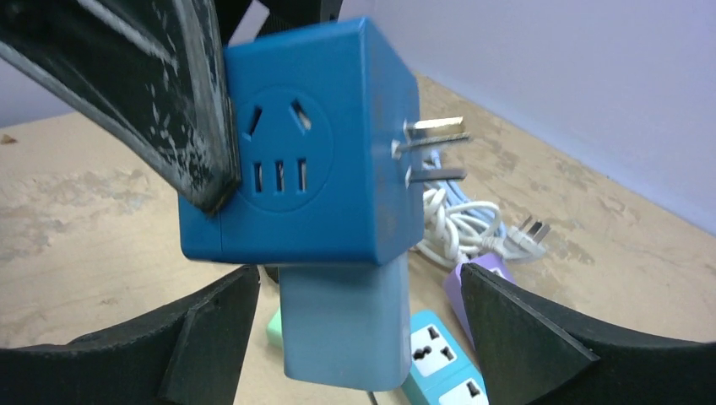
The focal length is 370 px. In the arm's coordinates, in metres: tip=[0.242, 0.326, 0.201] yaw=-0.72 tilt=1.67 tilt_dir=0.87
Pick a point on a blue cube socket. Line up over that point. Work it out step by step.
Blue cube socket: pixel (322, 214)
Where the gripper would land: (360, 272)
Error right in the image ≈ -0.014 m
Error up in the image ≈ -0.030 m (as if seen from straight overhead; perspective puts the point's pixel above the landing spot)
Image right, in the arm's axes = (cos(yaw), sin(yaw)) = (cos(-0.72), sin(-0.72)) = (0.752, -0.659)
Image up, in the arm's axes = (-sin(yaw), cos(yaw)) = (0.659, 0.752)
Move = error right × image right + error up × image up = -0.014 × (0.752, -0.659) + (-0.030) × (0.659, 0.752) = (-0.030, -0.013) m
Target = tip + move = (0.242, 0.326) + (-0.030, -0.013) = (0.212, 0.313) m
Length of the move = √((-0.030)² + (-0.013)²) = 0.033 m
Already lined up (within 0.02 m)? 0.033 ≥ 0.02, so no
